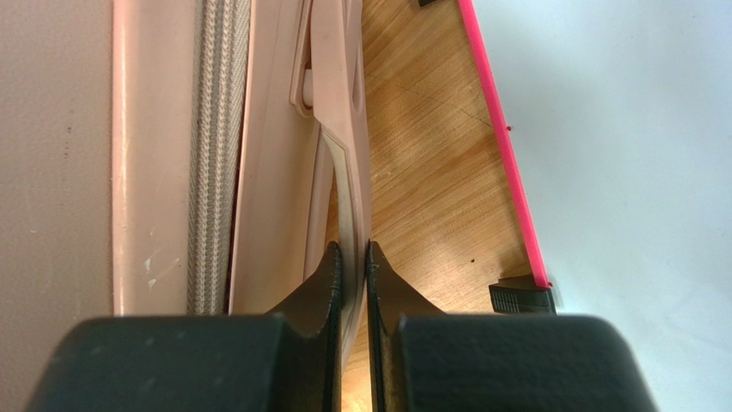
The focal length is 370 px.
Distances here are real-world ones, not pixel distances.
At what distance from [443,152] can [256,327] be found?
0.550 feet

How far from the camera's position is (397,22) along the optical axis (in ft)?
0.614

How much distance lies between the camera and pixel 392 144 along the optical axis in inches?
7.81

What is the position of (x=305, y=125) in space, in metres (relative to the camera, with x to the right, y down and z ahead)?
(-0.021, -0.030, 0.142)

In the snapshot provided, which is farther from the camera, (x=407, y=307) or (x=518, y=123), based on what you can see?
(x=518, y=123)

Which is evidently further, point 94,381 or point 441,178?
point 441,178

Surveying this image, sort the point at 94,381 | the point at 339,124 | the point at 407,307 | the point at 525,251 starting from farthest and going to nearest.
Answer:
the point at 525,251
the point at 339,124
the point at 407,307
the point at 94,381

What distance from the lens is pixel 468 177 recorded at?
186mm

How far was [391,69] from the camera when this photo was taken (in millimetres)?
192

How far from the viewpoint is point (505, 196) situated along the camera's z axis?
0.594 ft

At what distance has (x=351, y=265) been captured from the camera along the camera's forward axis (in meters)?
0.121

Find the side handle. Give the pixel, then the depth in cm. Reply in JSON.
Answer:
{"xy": [339, 103], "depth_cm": 12.9}

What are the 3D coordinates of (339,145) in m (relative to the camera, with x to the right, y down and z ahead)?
(-0.008, -0.020, 0.130)

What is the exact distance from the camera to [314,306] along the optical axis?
8.3cm

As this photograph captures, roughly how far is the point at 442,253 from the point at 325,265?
99mm

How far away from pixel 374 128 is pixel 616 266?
127 millimetres

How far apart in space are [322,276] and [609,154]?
4.75 inches

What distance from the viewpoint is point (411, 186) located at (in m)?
0.198
